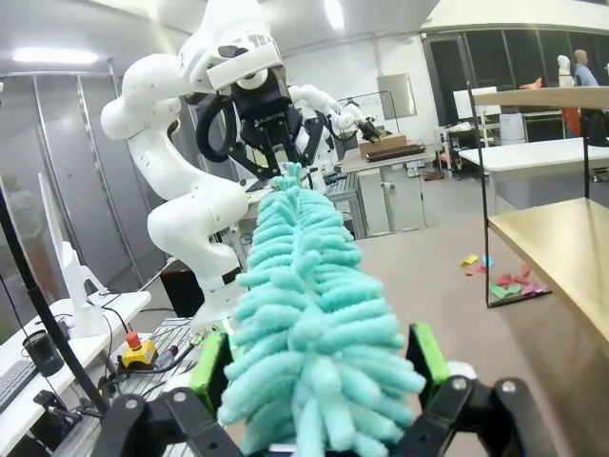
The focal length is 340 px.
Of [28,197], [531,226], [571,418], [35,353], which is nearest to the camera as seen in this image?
[571,418]

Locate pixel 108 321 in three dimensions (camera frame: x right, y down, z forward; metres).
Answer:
(-0.561, 0.240, 0.849)

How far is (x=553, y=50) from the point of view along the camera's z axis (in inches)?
166.70

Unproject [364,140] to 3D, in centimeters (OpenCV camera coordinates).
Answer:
(41.2, -66.7, 227.2)

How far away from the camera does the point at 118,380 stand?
75.6 centimetres

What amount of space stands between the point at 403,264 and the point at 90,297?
1.07 meters

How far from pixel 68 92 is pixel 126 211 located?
1.56 meters

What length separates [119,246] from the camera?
3524 mm

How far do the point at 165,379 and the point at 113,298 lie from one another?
415mm

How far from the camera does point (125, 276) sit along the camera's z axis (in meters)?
3.58

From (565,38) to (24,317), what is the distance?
8.31m

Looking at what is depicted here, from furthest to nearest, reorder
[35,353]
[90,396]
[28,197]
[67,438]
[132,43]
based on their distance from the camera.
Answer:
[132,43], [28,197], [35,353], [67,438], [90,396]

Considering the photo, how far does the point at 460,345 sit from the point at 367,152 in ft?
6.24

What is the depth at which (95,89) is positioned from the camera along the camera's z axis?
3106 mm

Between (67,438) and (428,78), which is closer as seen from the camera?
(67,438)

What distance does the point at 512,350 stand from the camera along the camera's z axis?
40.4cm

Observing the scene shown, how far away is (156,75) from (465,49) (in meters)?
6.09

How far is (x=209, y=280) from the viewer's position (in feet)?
2.59

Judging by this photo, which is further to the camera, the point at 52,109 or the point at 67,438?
the point at 52,109

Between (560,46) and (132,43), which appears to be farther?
(560,46)

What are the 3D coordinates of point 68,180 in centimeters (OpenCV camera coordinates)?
(-238.0, -57.1, 282.9)

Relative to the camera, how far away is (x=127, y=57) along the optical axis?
3.15 meters

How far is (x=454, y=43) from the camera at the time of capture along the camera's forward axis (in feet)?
16.62
